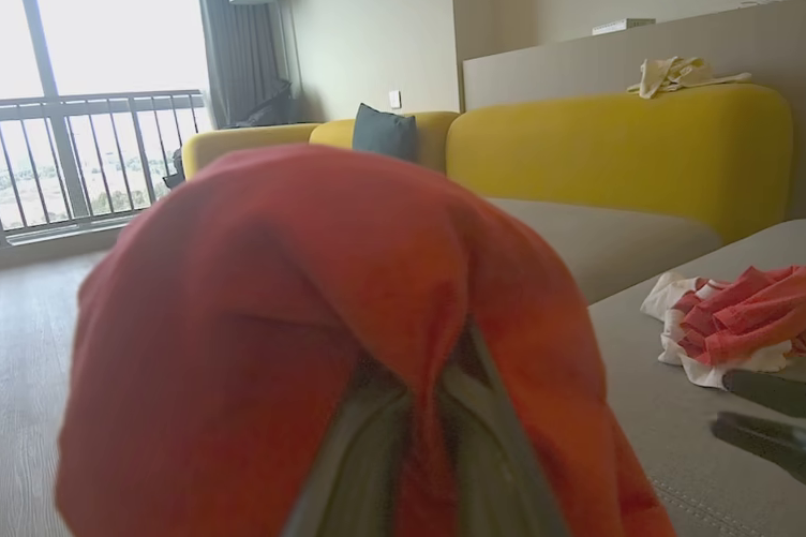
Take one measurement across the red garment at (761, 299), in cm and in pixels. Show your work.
Actual size ≈ 7.7 cm
Opposite edges: (759, 271), (766, 346)
Size in the image = √((766 − 759)² + (346 − 271)²) = 75 px
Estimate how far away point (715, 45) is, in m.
1.405
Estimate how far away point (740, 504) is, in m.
0.397
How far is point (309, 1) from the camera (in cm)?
290.1
